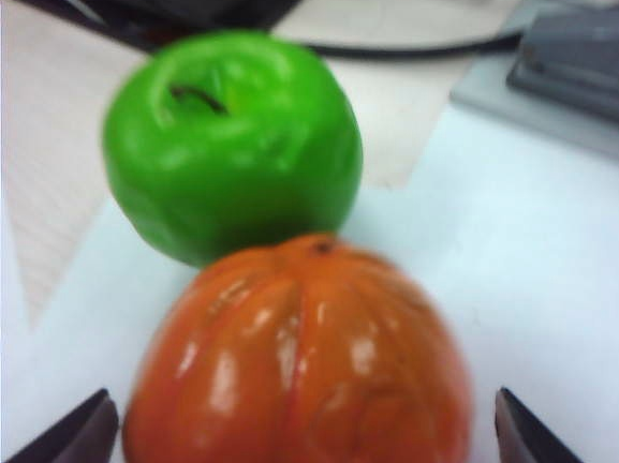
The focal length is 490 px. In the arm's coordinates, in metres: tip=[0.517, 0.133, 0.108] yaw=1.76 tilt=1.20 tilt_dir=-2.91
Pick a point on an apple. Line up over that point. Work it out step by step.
Apple: pixel (232, 143)
Spot straight below the gripper: (303, 395)
Offset right in the picture ≈ -0.024 m
Offset up in the picture ≈ 0.066 m
Picture right, in the arm's axes = (cos(yaw), sin(yaw)) = (cos(1.76), sin(1.76)) = (-0.188, 0.982)
Picture up, in the arm's axes = (-sin(yaw), cos(yaw)) = (-0.982, -0.188)
Move = offset right × picture right + offset up × picture up = -0.024 × (-0.188, 0.982) + 0.066 × (-0.982, -0.188) = (-0.060, -0.036) m
New position = tip + move = (0.517, 0.133) + (-0.060, -0.036) = (0.457, 0.097) m
Length of the move = √((-0.060)² + (-0.036)²) = 0.070 m
Lined up to begin with (within 0.02 m)? 0.070 ≥ 0.02, so no
